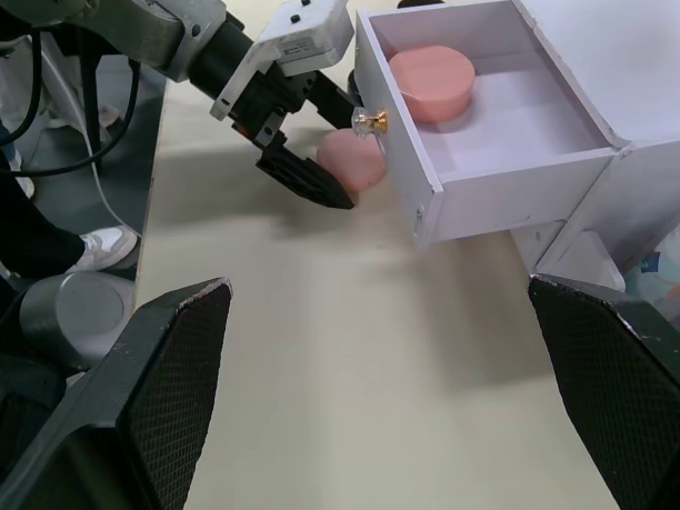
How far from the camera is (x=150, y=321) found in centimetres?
7.0

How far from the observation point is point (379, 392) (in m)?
0.245

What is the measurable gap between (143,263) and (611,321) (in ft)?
0.927

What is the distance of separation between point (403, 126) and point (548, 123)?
0.332ft

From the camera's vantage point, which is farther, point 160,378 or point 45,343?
point 45,343

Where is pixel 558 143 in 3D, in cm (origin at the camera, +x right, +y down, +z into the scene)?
(12.3, -6.2, 24.2)

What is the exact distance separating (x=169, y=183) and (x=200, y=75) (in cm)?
9.2

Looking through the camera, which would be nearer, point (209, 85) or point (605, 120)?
point (605, 120)

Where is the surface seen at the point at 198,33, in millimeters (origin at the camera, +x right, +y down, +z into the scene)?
(-84, -132, 258)

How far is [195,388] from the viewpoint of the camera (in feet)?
0.254

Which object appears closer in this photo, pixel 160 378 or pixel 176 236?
pixel 160 378

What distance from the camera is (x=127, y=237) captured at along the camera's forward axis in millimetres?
1097

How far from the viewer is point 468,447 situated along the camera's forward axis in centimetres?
23.0

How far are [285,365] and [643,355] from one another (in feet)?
0.690

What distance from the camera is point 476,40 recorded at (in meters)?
0.278

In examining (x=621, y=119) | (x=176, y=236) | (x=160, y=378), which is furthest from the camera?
(x=176, y=236)

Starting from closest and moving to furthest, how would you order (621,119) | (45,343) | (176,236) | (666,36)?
(621,119) < (666,36) < (176,236) < (45,343)

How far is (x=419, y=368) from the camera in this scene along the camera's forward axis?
253mm

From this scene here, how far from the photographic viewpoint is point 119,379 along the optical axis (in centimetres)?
6.0

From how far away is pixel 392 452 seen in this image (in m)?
0.229

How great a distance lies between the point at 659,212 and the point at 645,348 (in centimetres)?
19.9

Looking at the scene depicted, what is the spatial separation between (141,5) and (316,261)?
0.593 feet

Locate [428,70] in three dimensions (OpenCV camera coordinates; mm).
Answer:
(52, -108, 254)
